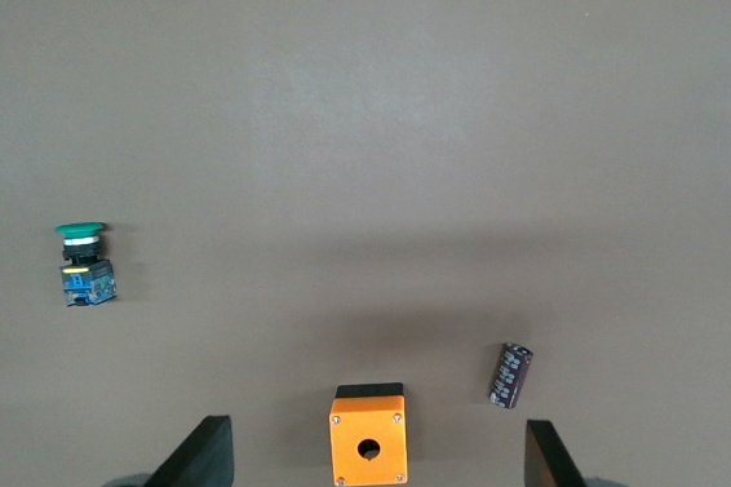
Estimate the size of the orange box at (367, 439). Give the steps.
Physical span ~ 9.6 cm
Edge pixels: (365, 385), (370, 485)
Apparent span = sqrt((370 - 365)**2 + (485 - 385)**2) = 100 px
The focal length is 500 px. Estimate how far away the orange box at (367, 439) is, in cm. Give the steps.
Distance from the camera = focal length * physical span / apparent span = 500 * 9.6 / 100 = 48.0 cm
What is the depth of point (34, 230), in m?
0.49
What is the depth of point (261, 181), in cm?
49.4
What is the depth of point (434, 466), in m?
0.56
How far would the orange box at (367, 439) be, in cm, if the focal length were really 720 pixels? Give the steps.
Distance from the camera = focal length * physical span / apparent span = 720 * 9.6 / 100 = 69.1 cm
